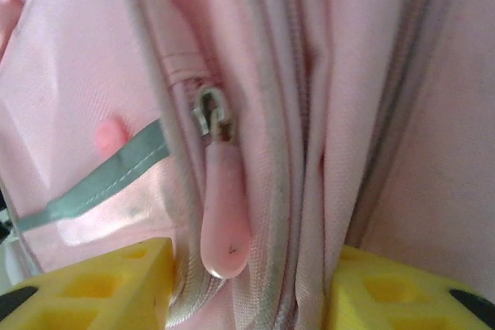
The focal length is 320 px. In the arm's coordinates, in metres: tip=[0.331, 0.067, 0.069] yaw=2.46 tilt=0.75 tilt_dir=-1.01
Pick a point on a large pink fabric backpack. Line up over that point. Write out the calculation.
Large pink fabric backpack: pixel (263, 105)
Where the gripper would land: (240, 253)
Offset right in the image ≈ 0.011 m
Offset up in the image ≈ 0.045 m
Image right, in the arm's axes = (cos(yaw), sin(yaw)) = (cos(2.46), sin(2.46)) = (-0.777, 0.630)
Image up, in the arm's axes = (-sin(yaw), cos(yaw)) = (-0.630, -0.777)
Move = offset right · image right + offset up · image up = 0.011 · (-0.777, 0.630) + 0.045 · (-0.630, -0.777) = (-0.037, -0.028) m
New position = tip + move = (0.331, 0.067) + (-0.037, -0.028) = (0.294, 0.039) m
Length of the move = √((-0.037)² + (-0.028)²) = 0.046 m
Lined up to begin with (within 0.02 m)? 0.046 ≥ 0.02, so no
